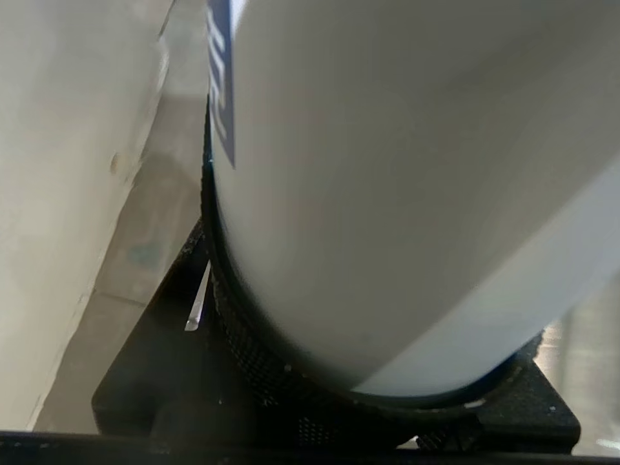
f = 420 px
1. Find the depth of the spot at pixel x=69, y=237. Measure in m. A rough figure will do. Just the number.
0.27
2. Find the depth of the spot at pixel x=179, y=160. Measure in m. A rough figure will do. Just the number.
0.35
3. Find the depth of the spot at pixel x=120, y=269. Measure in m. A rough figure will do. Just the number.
0.33
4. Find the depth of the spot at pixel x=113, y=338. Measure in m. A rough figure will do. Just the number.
0.32
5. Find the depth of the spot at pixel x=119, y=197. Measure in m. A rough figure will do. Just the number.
0.33
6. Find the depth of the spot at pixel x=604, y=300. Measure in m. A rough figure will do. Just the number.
0.35
